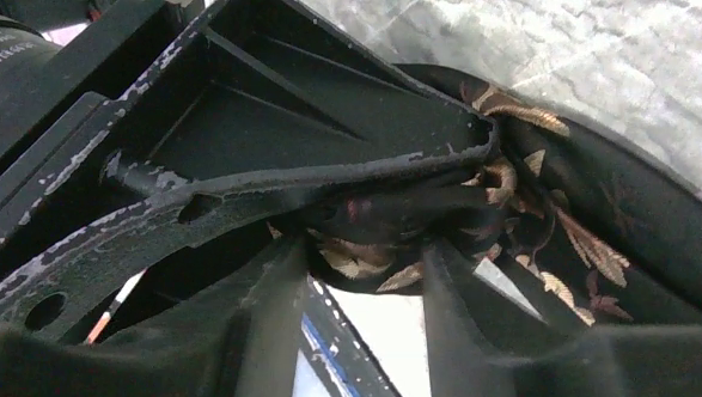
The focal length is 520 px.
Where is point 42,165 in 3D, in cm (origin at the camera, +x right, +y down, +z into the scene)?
(-5.9, -0.6, 10.3)

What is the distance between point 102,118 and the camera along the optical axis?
11.0 centimetres

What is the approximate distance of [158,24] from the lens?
5.31 inches

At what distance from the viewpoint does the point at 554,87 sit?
127 millimetres

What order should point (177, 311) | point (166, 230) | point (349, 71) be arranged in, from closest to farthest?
point (177, 311) → point (166, 230) → point (349, 71)

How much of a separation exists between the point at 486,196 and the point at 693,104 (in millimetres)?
50

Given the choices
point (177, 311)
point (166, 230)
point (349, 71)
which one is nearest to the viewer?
point (177, 311)

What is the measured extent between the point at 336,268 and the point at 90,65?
0.250ft

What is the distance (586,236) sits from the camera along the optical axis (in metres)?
0.126

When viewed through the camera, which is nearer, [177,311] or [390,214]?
[177,311]

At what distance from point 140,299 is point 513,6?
12.9 cm

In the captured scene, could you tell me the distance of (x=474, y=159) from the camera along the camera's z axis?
130 mm

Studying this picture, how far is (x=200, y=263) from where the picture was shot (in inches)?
6.12

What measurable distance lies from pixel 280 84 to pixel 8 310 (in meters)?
0.072

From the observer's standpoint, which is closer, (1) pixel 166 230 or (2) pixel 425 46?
(1) pixel 166 230

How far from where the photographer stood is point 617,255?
0.121 m

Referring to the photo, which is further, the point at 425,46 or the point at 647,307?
the point at 425,46

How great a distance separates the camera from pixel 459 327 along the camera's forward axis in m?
0.079

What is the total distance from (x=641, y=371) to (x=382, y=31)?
15.7 cm

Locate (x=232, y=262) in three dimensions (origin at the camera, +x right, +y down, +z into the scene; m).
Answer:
(-0.035, 0.019, 0.157)

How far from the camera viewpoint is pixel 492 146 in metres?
0.132

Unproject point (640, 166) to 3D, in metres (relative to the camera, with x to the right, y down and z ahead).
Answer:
(0.065, -0.007, 0.112)
